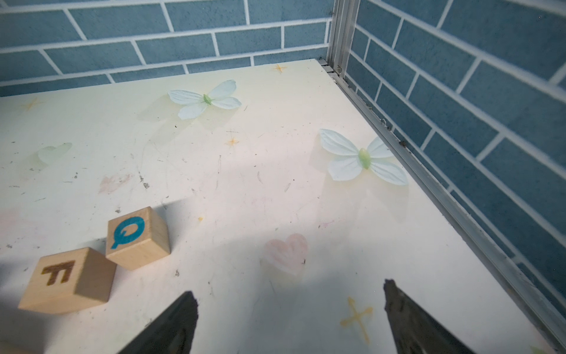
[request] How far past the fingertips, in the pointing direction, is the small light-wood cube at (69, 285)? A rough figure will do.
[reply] 0.02 meters
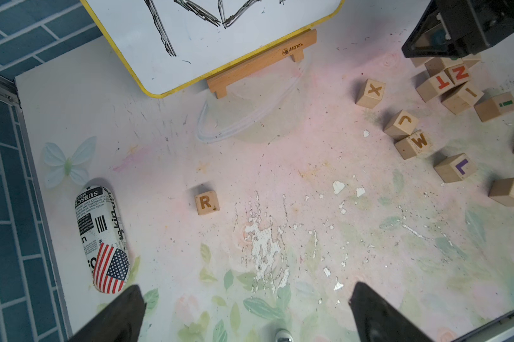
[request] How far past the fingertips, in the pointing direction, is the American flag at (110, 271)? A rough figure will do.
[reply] 0.16 meters
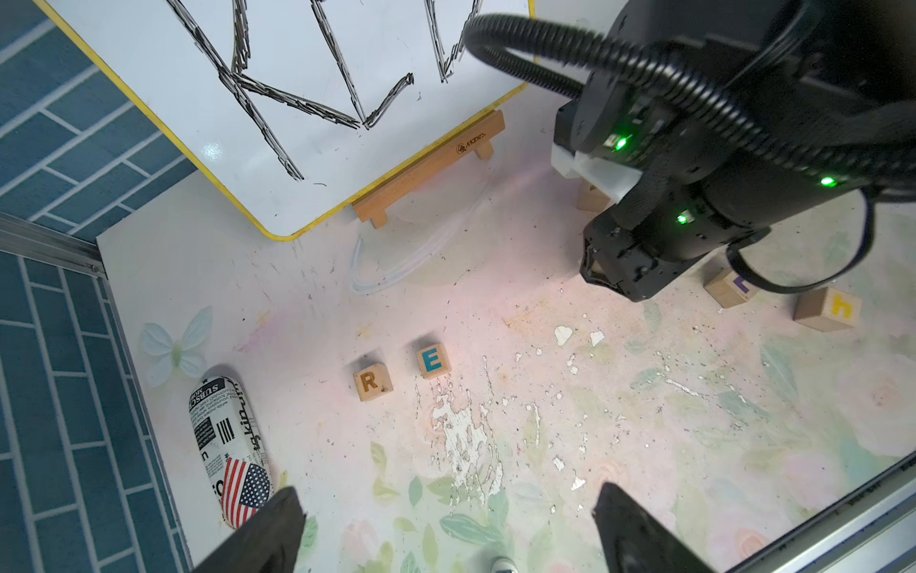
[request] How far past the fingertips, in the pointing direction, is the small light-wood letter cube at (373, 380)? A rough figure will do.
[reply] 0.21 meters
